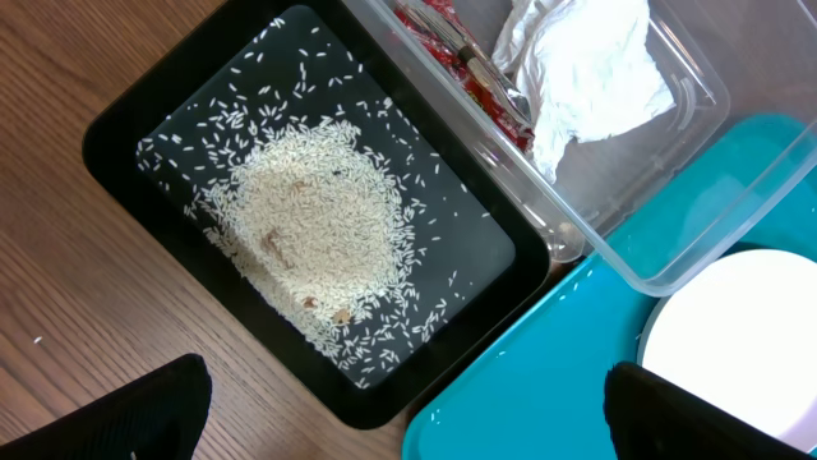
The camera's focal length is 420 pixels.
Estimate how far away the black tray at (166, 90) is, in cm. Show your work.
Real size ≈ 28.1 cm
Edges: (179, 45), (453, 362)
Size in the image = √((453 − 179)² + (362 − 45)²) = 419 px
Depth = focal length × real size ÷ size in the image = 420 × 28.1 ÷ 419 = 28.2 cm
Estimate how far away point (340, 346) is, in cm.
31.9
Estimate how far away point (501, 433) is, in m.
0.34
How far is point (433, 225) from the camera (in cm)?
31.4
